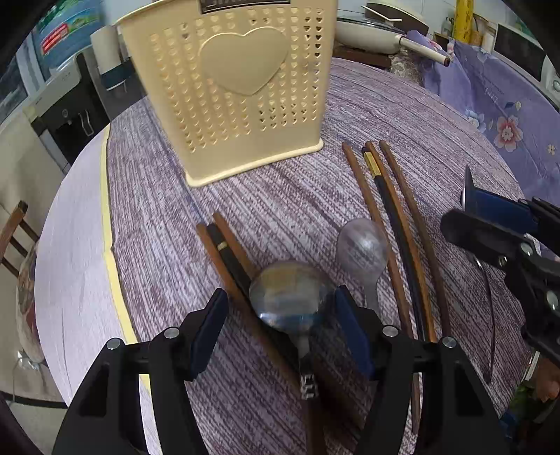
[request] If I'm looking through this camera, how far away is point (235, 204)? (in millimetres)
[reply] 162 millimetres
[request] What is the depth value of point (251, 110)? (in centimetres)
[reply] 13.5 centimetres
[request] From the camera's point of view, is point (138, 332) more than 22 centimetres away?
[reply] No
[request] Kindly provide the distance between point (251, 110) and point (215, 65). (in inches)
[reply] 1.8 inches
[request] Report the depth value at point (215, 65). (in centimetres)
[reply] 9.5 centimetres
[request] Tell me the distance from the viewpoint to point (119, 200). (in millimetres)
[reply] 177 millimetres
